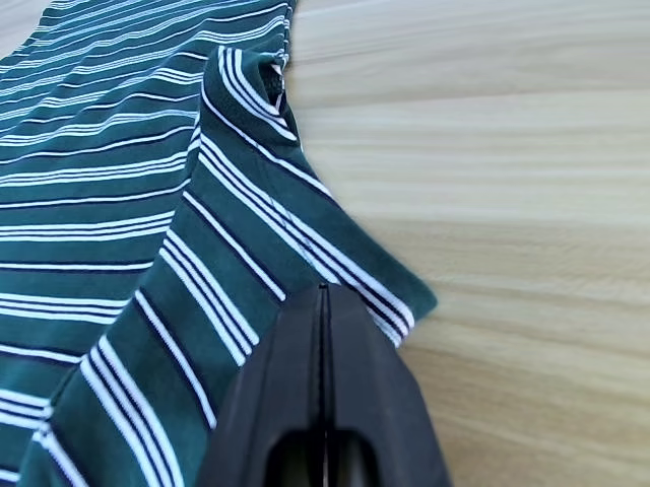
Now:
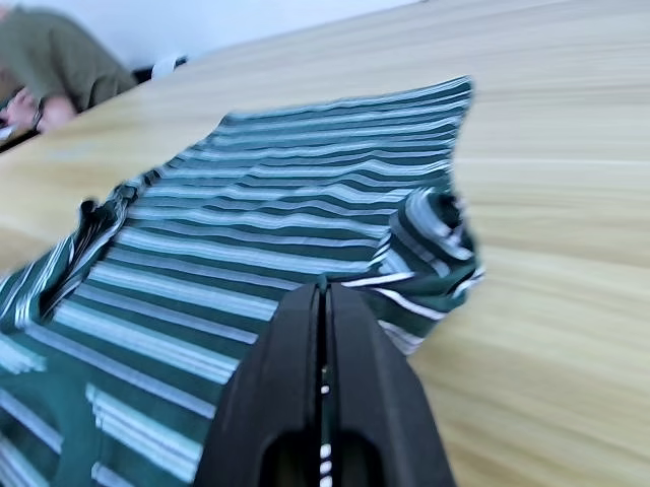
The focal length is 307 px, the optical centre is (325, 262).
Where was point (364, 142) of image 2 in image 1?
[198, 9]
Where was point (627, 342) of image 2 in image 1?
[430, 179]
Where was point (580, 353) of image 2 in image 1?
[388, 199]
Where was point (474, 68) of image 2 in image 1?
out of view
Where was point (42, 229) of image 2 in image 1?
out of view
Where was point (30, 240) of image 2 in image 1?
out of view
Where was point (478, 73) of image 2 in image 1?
out of view
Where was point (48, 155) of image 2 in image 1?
out of view
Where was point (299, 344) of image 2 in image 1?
on the gripper
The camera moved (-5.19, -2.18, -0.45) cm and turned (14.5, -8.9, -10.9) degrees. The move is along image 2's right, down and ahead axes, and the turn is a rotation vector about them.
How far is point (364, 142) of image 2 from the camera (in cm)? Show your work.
Same point in image 1: (198, 9)
Lens distortion: small
Corrected for the turn = (198, 9) rotated by (-14.5, 8.9, 10.9) degrees = (299, 114)
Shift in x = 299 - 364 = -65 px
Pixels from centre = 299 - 325 = -26 px
Depth = (focal length × move right - pixels from centre × move ahead) / shift = (307 × (-5.19) - (-26) × (-0.45)) / (-65) = (-1593.33 - 11.7) / (-65) = -1605.03 / (-65) = 24.7 cm
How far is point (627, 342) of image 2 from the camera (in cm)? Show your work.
Same point in image 1: (430, 179)
Lens distortion: small
Corrected for the turn = (430, 179) rotated by (-14.5, 8.9, 10.9) degrees = (490, 282)
Shift in x = 490 - 627 = -137 px
Pixels from centre = 490 - 325 = 165 px
Depth = (focal length × move right - pixels from centre × move ahead) / shift = (307 × (-5.19) - 165 × (-0.45)) / (-137) = (-1593.33 - (-74.25)) / (-137) = -1519.08 / (-137) = 11.1 cm
